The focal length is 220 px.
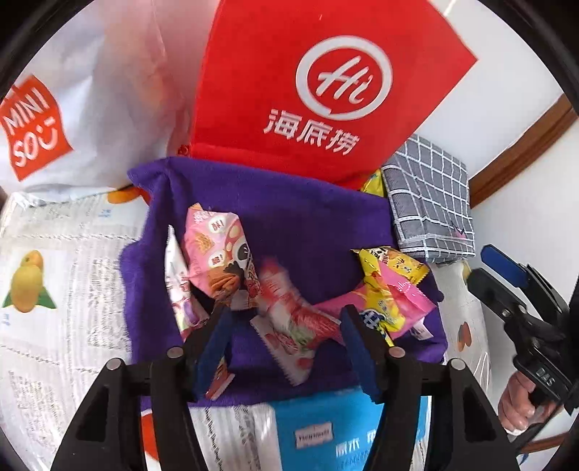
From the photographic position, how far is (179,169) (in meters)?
0.181

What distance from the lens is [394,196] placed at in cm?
27.0

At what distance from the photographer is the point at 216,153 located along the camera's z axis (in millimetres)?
198

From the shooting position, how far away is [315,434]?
10.6 cm

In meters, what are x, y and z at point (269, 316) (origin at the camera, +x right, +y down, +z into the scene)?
(-0.013, 0.051, 0.170)

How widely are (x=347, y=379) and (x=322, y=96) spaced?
0.768ft

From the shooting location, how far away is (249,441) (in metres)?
0.135

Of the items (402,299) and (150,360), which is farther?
(402,299)

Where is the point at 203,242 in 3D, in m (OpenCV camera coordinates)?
(-0.059, -0.006, 0.154)

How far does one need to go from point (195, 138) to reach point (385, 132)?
0.633 ft

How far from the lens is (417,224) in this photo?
259 millimetres

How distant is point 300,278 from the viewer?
0.719 ft

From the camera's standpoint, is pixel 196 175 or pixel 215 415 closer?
pixel 215 415

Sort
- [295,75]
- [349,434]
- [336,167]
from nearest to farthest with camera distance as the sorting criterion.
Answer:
[349,434], [295,75], [336,167]

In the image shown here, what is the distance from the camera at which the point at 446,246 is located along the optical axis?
0.964ft

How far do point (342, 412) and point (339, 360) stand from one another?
6.2 cm

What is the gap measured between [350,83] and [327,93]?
0.073 ft

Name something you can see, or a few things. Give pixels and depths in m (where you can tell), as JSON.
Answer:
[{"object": "white Miniso bag", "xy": [72, 120]}, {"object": "pink panda packet", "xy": [216, 253], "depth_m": 0.149}, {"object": "red-and-white packet", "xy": [293, 319], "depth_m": 0.166}, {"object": "pink-and-yellow packet", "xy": [391, 308], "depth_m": 0.175}, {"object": "purple cloth", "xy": [289, 225], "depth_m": 0.241}, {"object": "red paper bag", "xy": [308, 83], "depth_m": 0.141}]
